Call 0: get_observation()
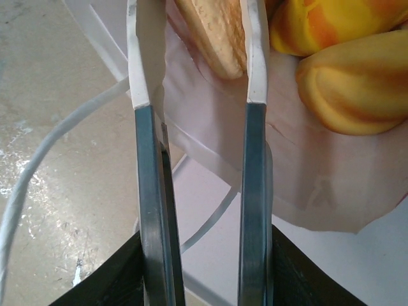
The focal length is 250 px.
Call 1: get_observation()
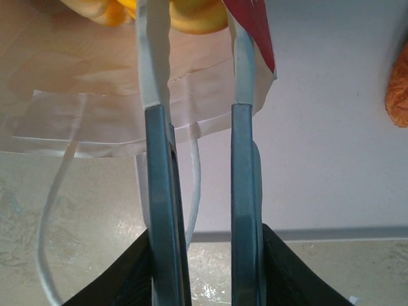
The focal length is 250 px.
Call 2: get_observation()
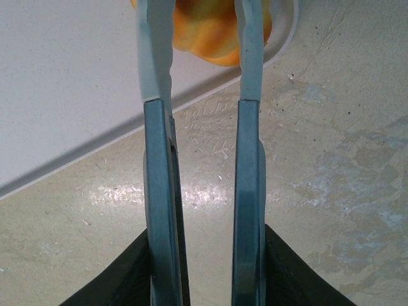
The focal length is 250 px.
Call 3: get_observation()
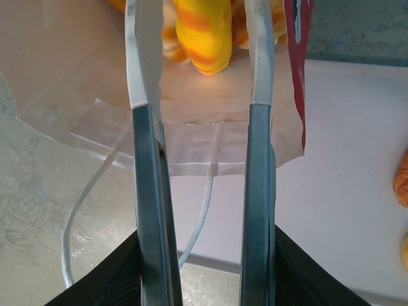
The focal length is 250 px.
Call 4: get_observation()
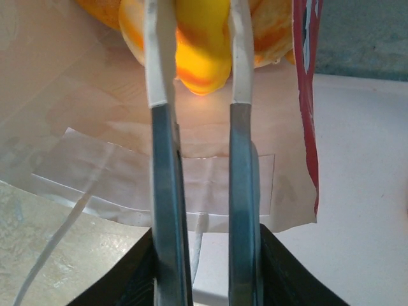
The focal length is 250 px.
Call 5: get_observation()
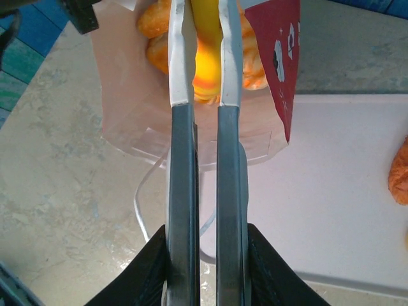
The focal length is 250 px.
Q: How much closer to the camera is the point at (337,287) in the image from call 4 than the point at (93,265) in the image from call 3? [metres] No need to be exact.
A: 0.08 m
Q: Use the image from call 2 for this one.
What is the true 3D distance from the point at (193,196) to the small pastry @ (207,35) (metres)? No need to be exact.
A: ~0.14 m
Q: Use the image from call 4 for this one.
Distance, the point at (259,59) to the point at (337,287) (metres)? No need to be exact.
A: ~0.25 m
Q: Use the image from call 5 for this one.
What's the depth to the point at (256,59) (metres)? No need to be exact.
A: ~0.27 m
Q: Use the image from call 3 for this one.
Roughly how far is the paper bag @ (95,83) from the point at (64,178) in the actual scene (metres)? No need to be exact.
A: ~0.20 m
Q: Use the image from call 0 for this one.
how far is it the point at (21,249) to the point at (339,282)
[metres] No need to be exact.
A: ~0.33 m
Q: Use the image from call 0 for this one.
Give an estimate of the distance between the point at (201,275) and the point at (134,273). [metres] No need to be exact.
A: ~0.21 m
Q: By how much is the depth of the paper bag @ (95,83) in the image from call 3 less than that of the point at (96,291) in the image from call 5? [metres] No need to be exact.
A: 0.20 m
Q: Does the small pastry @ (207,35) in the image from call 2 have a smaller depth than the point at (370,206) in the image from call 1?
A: Yes
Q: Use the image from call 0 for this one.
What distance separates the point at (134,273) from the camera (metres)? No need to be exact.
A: ~0.07 m
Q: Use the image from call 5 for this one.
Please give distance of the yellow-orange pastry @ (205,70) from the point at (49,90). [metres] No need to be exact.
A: ~0.53 m
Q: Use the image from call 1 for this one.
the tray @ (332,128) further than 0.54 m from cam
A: No
